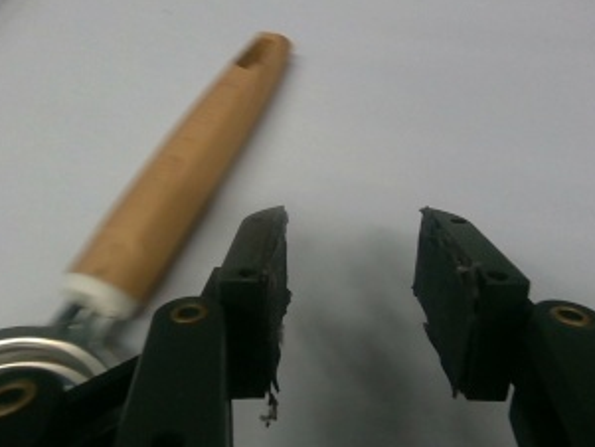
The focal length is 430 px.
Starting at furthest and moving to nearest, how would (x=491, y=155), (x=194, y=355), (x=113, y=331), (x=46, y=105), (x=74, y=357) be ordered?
(x=46, y=105) → (x=491, y=155) → (x=113, y=331) → (x=74, y=357) → (x=194, y=355)

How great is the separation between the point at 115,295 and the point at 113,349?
1.4 cm

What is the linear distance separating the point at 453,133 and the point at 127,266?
0.388 ft

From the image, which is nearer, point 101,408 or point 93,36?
point 101,408

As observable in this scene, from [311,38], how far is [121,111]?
8.6 centimetres

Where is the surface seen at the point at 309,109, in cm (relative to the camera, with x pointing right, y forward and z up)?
(0.5, 16.6, 4.4)

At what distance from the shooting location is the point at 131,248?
113 mm

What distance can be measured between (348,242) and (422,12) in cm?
12.7

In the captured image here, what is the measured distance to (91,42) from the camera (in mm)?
197

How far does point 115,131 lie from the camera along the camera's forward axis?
16.5 cm

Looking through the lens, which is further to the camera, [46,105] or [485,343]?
[46,105]

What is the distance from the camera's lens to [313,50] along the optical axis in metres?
0.185

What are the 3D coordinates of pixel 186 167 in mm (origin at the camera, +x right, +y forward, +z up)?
(-33, 129, 17)

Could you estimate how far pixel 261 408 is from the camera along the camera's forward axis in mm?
110

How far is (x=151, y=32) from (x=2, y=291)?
129mm

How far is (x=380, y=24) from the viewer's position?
192 mm

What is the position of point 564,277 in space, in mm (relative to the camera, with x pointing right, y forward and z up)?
(78, 123, -16)

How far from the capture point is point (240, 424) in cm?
10.8

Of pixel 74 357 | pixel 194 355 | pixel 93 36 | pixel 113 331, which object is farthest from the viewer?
pixel 93 36

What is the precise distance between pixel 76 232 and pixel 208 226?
4.3 cm

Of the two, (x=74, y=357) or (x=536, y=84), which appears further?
(x=536, y=84)

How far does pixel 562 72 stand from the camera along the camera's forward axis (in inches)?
6.72

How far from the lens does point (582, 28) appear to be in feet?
0.605
